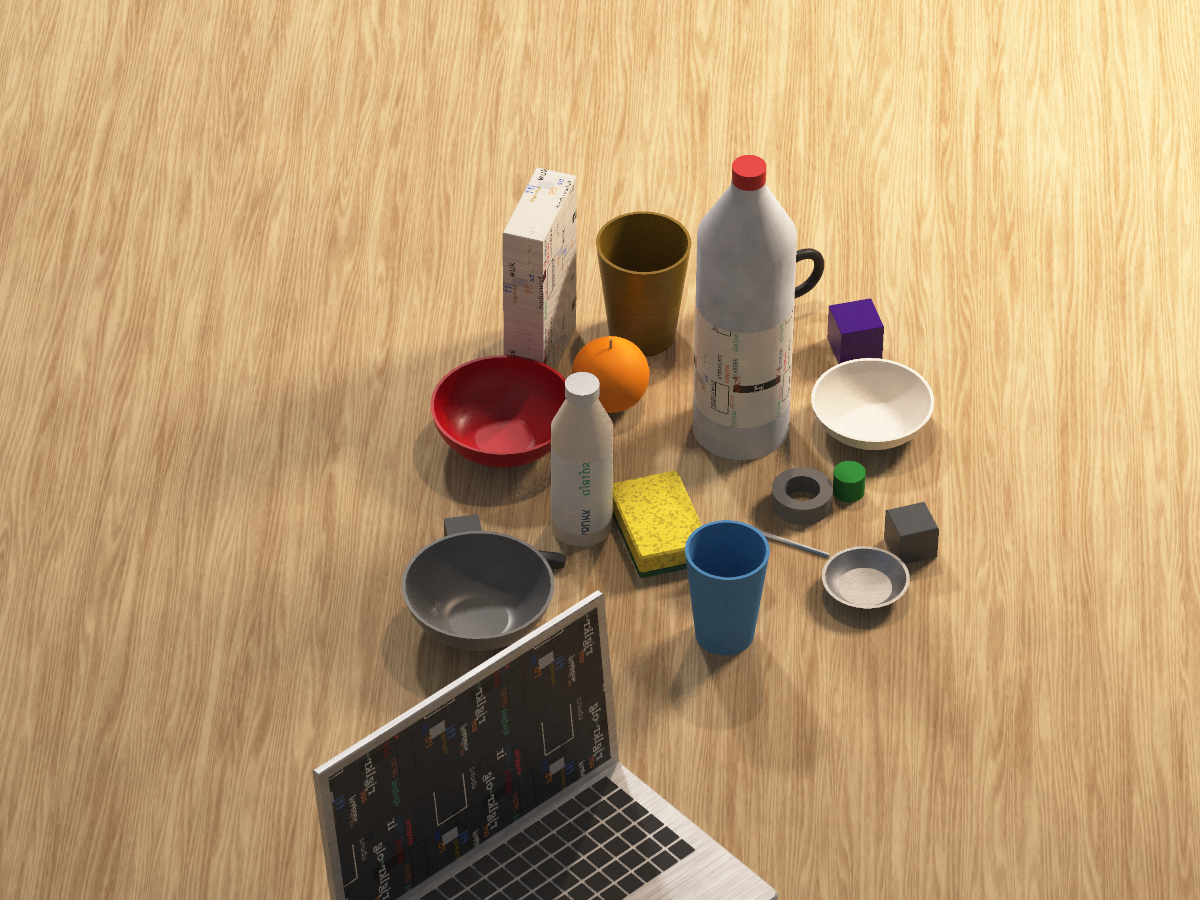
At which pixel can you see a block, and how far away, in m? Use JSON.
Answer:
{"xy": [855, 330], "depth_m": 4.627}

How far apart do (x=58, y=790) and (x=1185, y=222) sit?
1.25 m

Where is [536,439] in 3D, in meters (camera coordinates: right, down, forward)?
(-0.058, -0.010, 4.572)

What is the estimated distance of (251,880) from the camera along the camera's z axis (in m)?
4.19

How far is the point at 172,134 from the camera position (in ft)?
16.04

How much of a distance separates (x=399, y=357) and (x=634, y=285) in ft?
0.78

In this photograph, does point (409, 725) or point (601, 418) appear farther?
point (601, 418)

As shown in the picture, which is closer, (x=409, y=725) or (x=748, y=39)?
(x=409, y=725)

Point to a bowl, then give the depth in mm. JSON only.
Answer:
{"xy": [865, 577], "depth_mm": 4447}

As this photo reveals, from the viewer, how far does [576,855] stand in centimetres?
419.5

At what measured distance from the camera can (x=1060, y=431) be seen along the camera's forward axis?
4590 mm

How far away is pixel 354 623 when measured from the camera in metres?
4.41

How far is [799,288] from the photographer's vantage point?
184.82 inches

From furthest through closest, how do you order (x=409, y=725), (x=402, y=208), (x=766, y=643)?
(x=402, y=208)
(x=766, y=643)
(x=409, y=725)

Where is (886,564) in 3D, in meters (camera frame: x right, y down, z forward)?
(0.253, 0.101, 4.451)

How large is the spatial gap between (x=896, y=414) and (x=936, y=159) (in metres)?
0.37

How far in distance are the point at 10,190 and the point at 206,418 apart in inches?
14.90

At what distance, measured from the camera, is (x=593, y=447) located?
4.40 m

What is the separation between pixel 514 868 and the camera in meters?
4.18
